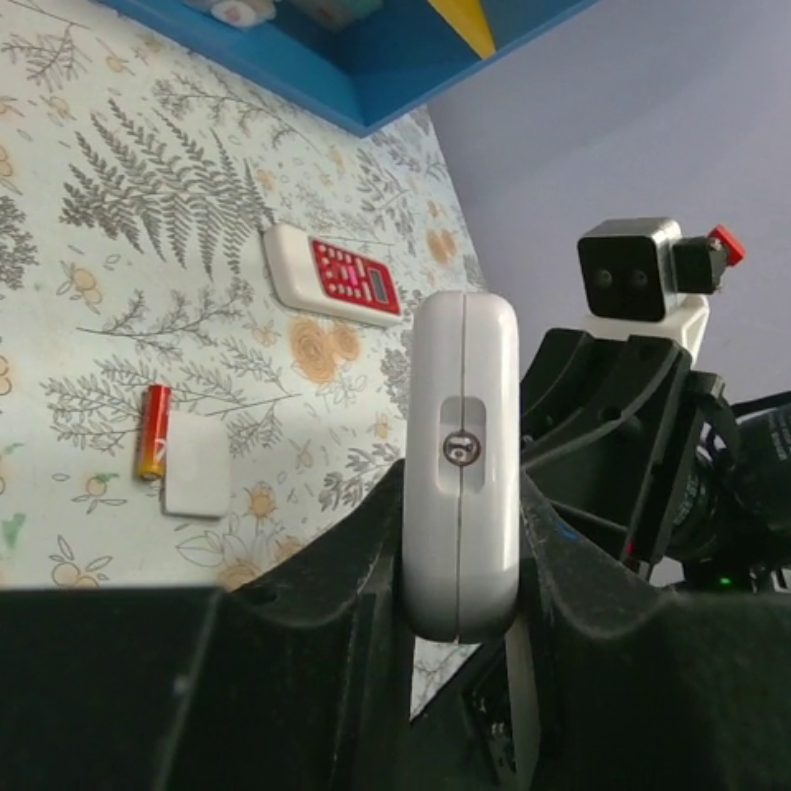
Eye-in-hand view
How much more forward travel do the fingers need to be level with the red-orange battery?
[a] 10.5 centimetres
[b] 6.7 centimetres
Answer: a
Estimate the left/right move needed to align the gripper with the red-orange battery.
[a] 13.8 centimetres right
[b] 13.8 centimetres left
Answer: b
